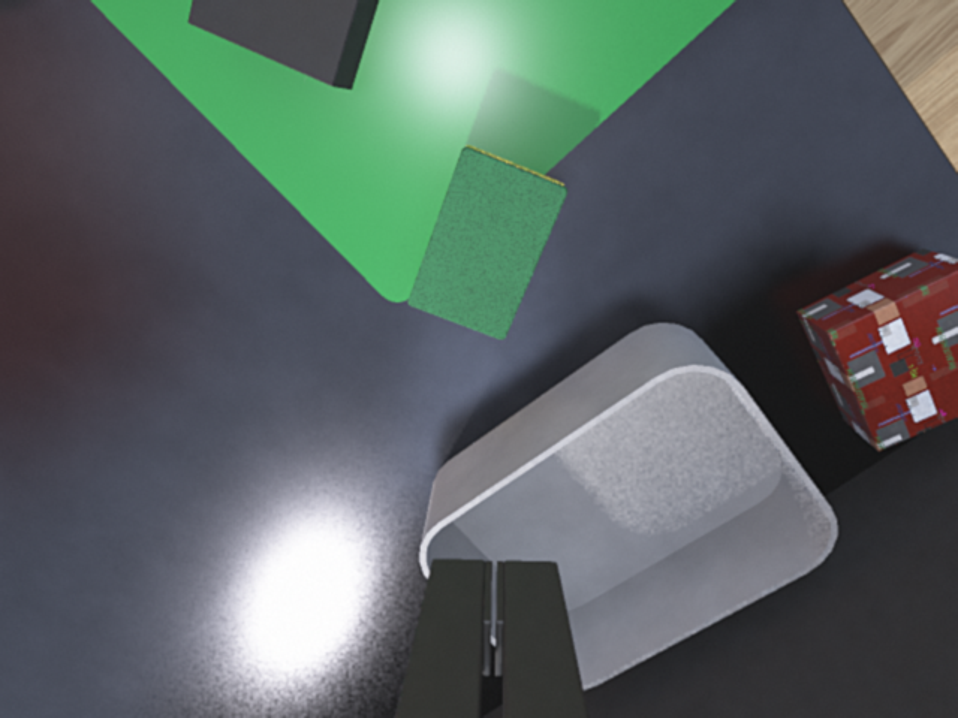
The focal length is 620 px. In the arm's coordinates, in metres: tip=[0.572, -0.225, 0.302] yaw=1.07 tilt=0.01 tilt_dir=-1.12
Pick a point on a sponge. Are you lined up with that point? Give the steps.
Sponge: at (487, 243)
Spot straight below the gripper: (502, 255)
Offset right in the picture ≈ -0.010 m
Offset up in the picture ≈ 0.007 m
Picture right, in the arm's axes = (cos(yaw), sin(yaw)) = (cos(1.07), sin(1.07)) = (0.480, 0.877)
Picture up, in the arm's axes = (-sin(yaw), cos(yaw)) = (-0.877, 0.480)
Move = offset right × picture right + offset up × picture up = -0.010 × (0.480, 0.877) + 0.007 × (-0.877, 0.480) = (-0.011, -0.005) m
New position = tip + move = (0.572, -0.225) + (-0.011, -0.005) = (0.561, -0.230) m
Distance to move = √((-0.011)² + (-0.005)²) = 0.012 m
Lined up (within 0.02 m)? 0.012 < 0.02, so yes
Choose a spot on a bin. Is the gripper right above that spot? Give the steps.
Bin: at (636, 498)
Spot straight below the gripper: (502, 255)
Offset right in the picture ≈ 0.106 m
Offset up in the picture ≈ -0.190 m
Picture right, in the arm's axes = (cos(yaw), sin(yaw)) = (cos(1.07), sin(1.07)) = (0.480, 0.877)
Picture up, in the arm's axes = (-sin(yaw), cos(yaw)) = (-0.877, 0.480)
Move = offset right × picture right + offset up × picture up = 0.106 × (0.480, 0.877) + (-0.190) × (-0.877, 0.480) = (0.218, 0.002) m
New position = tip + move = (0.572, -0.225) + (0.218, 0.002) = (0.790, -0.223) m
Distance to move = √(0.218² + 0.002²) = 0.218 m
Lined up (within 0.02 m)? 0.218 ≥ 0.02, so no
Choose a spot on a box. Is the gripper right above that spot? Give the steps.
Box: at (891, 347)
Spot straight below the gripper: (502, 255)
Offset right in the picture ≈ 0.236 m
Offset up in the picture ≈ -0.049 m
Picture right, in the arm's axes = (cos(yaw), sin(yaw)) = (cos(1.07), sin(1.07)) = (0.480, 0.877)
Picture up, in the arm's axes = (-sin(yaw), cos(yaw)) = (-0.877, 0.480)
Move = offset right × picture right + offset up × picture up = 0.236 × (0.480, 0.877) + (-0.049) × (-0.877, 0.480) = (0.156, 0.183) m
New position = tip + move = (0.572, -0.225) + (0.156, 0.183) = (0.728, -0.042) m
Distance to move = √(0.156² + 0.183²) = 0.240 m
Lined up (within 0.02 m)? 0.240 ≥ 0.02, so no
